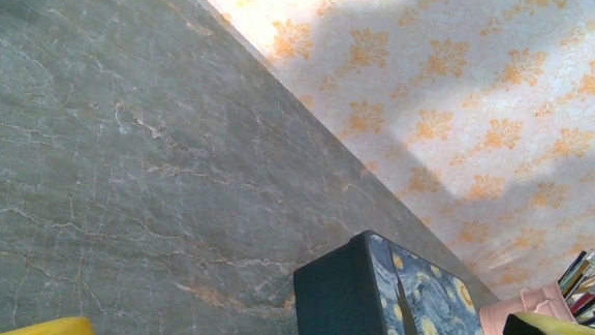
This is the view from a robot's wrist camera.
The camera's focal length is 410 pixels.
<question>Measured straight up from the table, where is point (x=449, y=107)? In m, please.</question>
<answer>0.128 meters</answer>
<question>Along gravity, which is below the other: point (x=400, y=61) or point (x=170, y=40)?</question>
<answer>point (x=170, y=40)</answer>
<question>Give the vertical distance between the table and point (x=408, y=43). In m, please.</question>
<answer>0.137 meters</answer>
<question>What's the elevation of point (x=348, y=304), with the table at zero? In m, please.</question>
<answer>0.048 meters</answer>
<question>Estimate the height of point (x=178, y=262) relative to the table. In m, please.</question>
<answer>0.000 meters</answer>
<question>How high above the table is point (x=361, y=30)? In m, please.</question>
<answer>0.106 meters</answer>
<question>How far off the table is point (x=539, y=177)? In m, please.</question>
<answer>0.165 meters</answer>
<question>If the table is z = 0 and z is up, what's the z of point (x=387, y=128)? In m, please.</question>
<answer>0.048 meters</answer>
